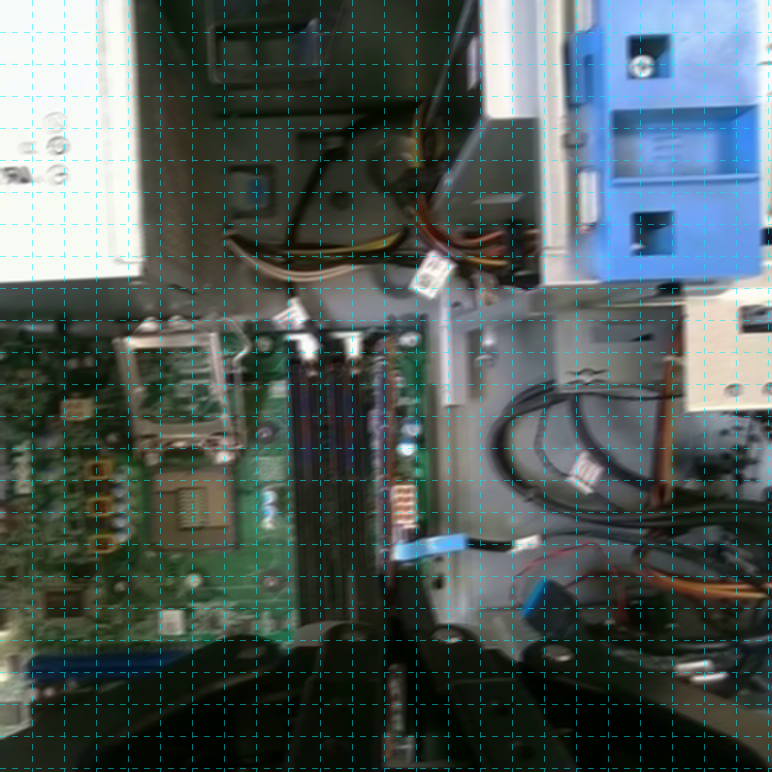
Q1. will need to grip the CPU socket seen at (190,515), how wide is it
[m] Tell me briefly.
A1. About 0.042 m, judging by the image.

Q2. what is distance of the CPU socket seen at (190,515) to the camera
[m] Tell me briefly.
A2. Depth: 0.316 m.

